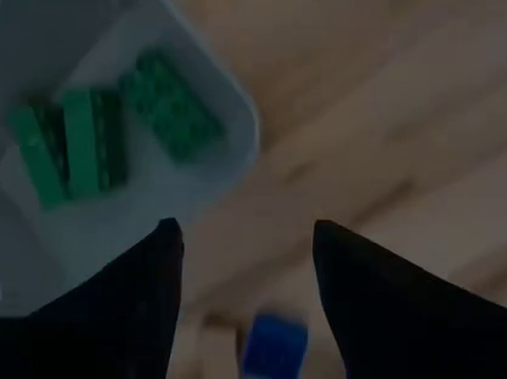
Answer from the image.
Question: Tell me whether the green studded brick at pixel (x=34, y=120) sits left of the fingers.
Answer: yes

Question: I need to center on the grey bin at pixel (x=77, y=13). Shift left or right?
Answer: left

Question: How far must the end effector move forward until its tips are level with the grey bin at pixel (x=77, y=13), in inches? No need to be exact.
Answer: 6

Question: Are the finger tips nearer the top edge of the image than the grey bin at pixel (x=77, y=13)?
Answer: no

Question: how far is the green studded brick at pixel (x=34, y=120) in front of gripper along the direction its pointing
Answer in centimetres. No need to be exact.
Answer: 14

